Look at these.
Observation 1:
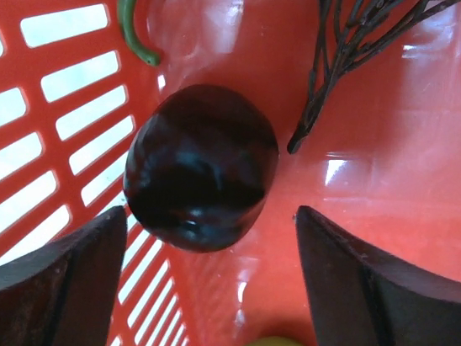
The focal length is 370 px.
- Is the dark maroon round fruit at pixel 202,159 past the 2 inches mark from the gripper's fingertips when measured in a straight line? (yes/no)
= No
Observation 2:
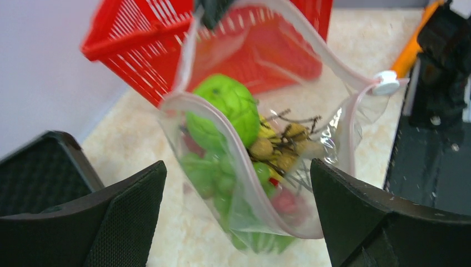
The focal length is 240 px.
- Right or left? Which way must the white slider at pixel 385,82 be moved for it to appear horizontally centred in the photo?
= left
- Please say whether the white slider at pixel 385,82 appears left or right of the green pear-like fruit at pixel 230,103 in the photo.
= right
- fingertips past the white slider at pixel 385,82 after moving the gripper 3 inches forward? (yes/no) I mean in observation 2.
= Yes
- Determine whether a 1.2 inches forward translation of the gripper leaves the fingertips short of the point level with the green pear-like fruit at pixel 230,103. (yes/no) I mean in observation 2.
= Yes
